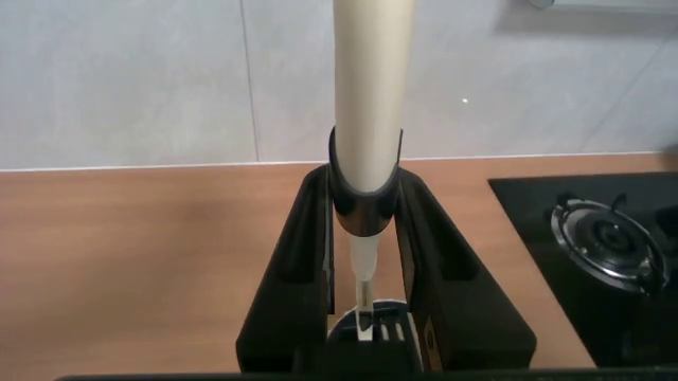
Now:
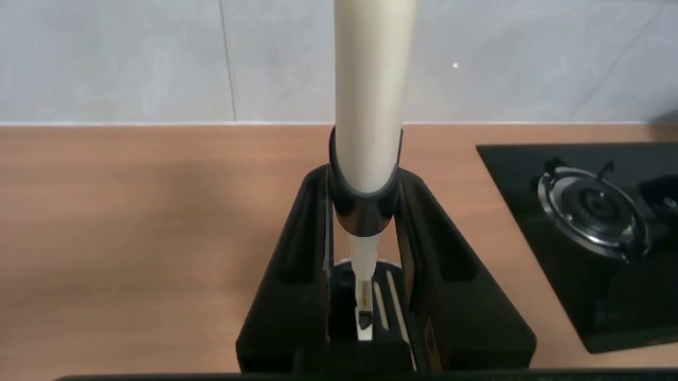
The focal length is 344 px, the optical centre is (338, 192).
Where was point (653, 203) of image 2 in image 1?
[669, 235]
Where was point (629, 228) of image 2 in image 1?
[647, 260]
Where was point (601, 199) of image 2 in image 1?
[615, 231]
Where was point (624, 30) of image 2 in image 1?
[626, 68]
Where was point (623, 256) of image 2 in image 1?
[642, 289]
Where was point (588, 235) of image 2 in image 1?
[604, 268]
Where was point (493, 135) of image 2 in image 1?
[503, 169]
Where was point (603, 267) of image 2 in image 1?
[621, 300]
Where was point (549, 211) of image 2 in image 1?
[563, 243]
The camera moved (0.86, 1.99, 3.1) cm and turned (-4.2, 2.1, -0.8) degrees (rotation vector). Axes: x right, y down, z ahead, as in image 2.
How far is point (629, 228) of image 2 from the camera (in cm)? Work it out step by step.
Same point in image 1: (647, 260)
Lens distortion: small
With the camera's turn undone = (647, 260) rotated by (4.2, -2.1, 0.8) degrees = (621, 236)
Parallax in x = 621 - 629 = -8 px, too small to triangulate
Depth ≈ 63.6 cm
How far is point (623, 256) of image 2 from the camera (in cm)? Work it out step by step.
Same point in image 1: (642, 289)
Lens distortion: small
With the camera's turn undone = (642, 289) rotated by (4.2, -2.1, 0.8) degrees = (614, 264)
Parallax in x = 614 - 623 = -9 px, too small to triangulate
Depth ≈ 60.5 cm
